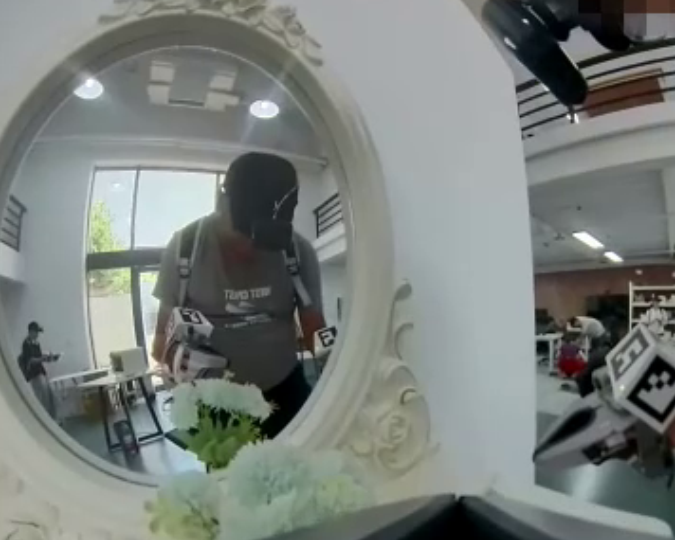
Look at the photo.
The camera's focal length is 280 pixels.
Input: Which one is closer to the lens, the surface at (577, 296) or the surface at (617, 364), in this image?
Output: the surface at (617, 364)
Input: Farther one, the surface at (607, 173) or the surface at (416, 173)?
Output: the surface at (607, 173)
Input: At what distance from the camera does the surface at (423, 478) appear in mm? A rough figure will do.
Output: 376 millimeters
Input: farther from camera: the surface at (446, 374) than the surface at (651, 207)? Return a boolean.
Output: false
Input: If I drew a straight line from the surface at (607, 173) to the surface at (423, 478), how long would it be in mm? A rough figure will do.
Output: 3158 millimeters
